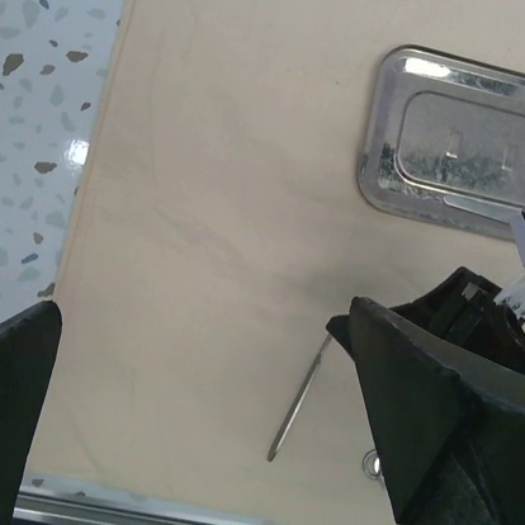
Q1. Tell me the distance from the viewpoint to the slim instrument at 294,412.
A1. It's about 0.463 m away.

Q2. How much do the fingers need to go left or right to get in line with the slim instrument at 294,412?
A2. Best guess: 0.067 m right.

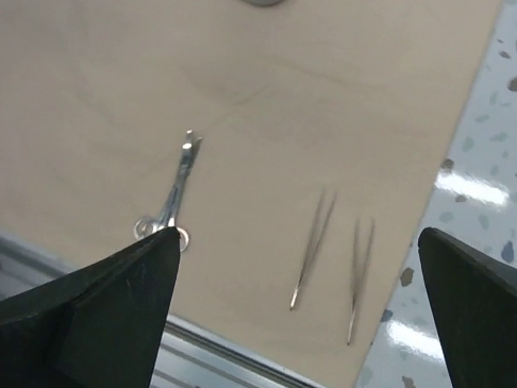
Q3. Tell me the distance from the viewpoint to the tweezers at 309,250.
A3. It's about 0.442 m away.

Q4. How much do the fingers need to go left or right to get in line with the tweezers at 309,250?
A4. Best guess: 0.008 m right.

